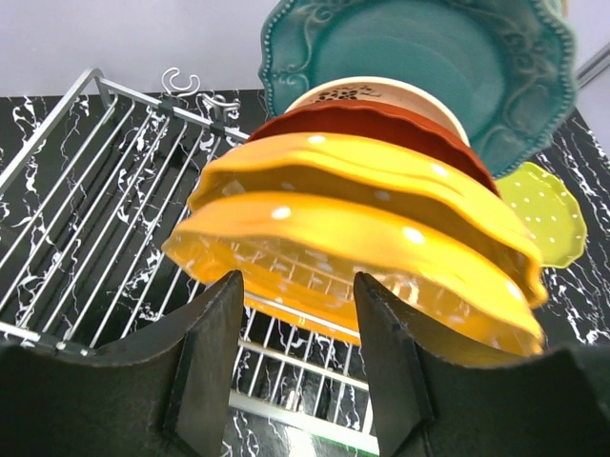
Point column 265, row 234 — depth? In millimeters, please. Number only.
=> 128
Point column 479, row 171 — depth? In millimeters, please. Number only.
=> 186
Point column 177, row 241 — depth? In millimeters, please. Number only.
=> 181
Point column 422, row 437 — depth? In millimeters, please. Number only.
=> 73
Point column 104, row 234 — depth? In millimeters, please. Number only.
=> 452
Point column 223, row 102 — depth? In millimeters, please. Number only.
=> 568
